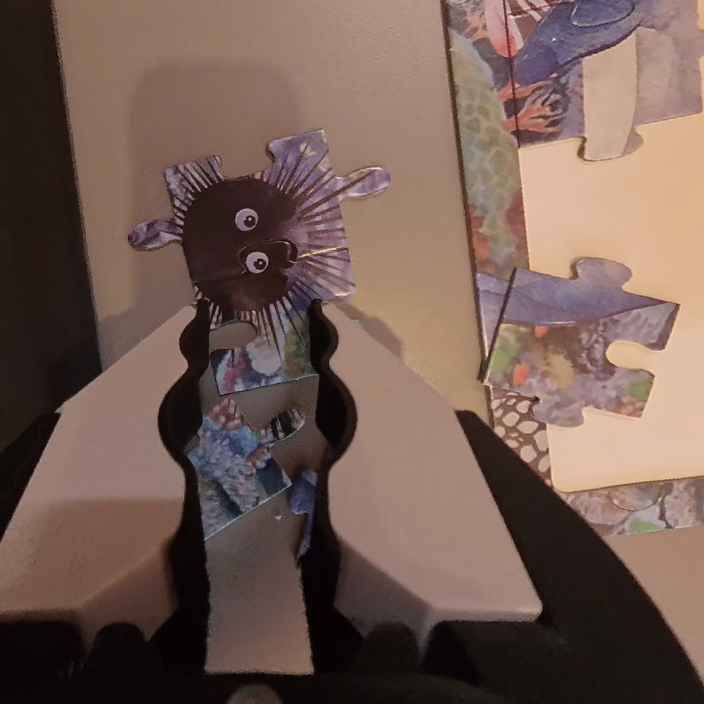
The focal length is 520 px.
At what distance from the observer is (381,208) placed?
15.5cm

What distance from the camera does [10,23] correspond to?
0.399 ft

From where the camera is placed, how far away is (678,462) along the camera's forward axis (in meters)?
0.18

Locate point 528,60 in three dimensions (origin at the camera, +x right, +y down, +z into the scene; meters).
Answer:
(0.045, -0.078, 0.153)

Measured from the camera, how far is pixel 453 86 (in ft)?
0.50

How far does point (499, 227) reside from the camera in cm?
15.9

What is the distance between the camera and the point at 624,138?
159 mm

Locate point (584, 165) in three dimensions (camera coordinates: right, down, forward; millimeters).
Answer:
(61, -51, 159)

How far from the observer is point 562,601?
0.07 meters

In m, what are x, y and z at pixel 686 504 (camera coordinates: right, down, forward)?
(0.096, 0.046, 0.177)

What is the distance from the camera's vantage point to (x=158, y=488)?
0.243ft

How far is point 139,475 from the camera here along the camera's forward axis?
75 mm
